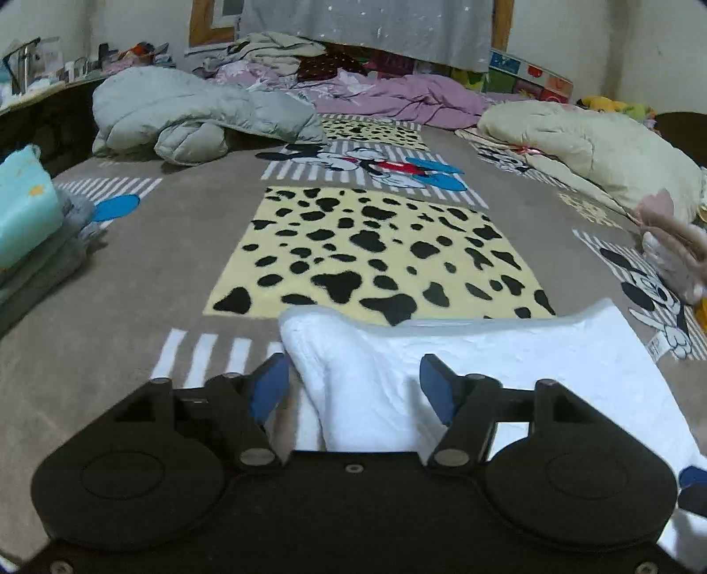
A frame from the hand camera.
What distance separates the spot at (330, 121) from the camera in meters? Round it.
0.86 metres

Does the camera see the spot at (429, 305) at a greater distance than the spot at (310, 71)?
no

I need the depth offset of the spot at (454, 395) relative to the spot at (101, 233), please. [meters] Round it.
-0.19 metres

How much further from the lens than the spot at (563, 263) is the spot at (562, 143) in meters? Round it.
0.39 metres

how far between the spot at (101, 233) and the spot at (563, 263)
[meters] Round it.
0.57 metres

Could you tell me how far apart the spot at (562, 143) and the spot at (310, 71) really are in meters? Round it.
0.89 metres

